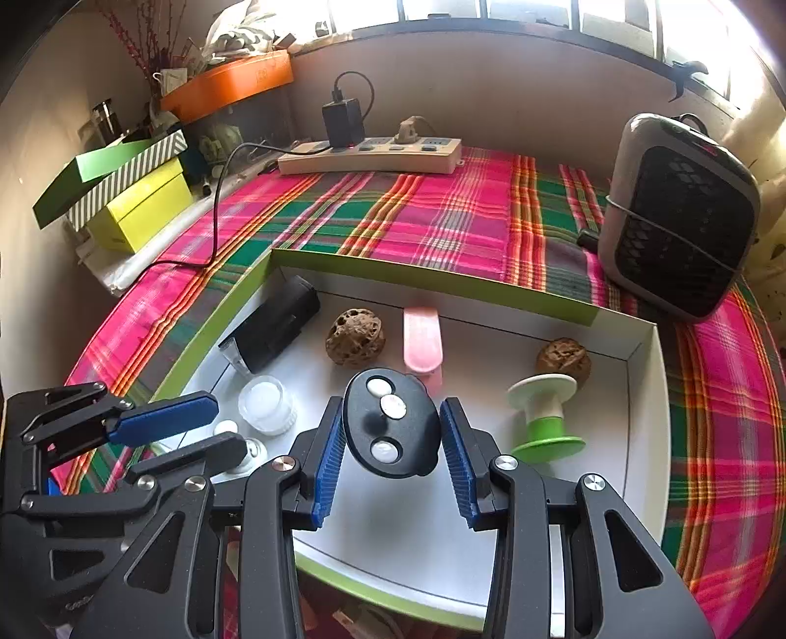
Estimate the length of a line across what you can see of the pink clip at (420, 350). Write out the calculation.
Actual size ≈ 1.8 cm
Edges: (403, 351), (442, 350)
Size in the image = √((442 - 403)² + (351 - 350)²) = 39 px
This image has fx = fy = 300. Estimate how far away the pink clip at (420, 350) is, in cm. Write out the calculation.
Depth = focal length · actual size / size in the image = 300 · 1.8 / 39 = 13.8 cm
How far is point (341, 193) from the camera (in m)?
0.31
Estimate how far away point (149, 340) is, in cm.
20.3
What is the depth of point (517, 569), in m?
0.04
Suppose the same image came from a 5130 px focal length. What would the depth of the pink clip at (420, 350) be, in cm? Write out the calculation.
Depth = focal length · actual size / size in the image = 5130 · 1.8 / 39 = 236.8 cm
